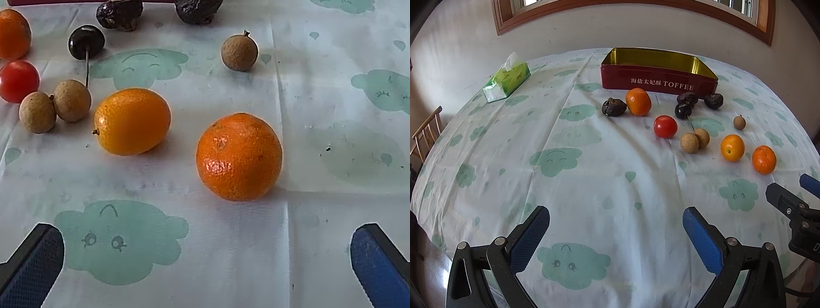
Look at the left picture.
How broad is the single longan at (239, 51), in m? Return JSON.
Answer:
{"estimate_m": 0.025}
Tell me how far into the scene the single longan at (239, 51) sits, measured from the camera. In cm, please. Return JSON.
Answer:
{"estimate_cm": 21.5}
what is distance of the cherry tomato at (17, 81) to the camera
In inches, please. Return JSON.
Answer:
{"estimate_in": 8.0}
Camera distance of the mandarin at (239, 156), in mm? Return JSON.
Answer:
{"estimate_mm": 148}
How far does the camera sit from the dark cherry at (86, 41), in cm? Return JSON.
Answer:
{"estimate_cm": 23.2}
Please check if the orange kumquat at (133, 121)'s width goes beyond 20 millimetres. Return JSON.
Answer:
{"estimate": true}
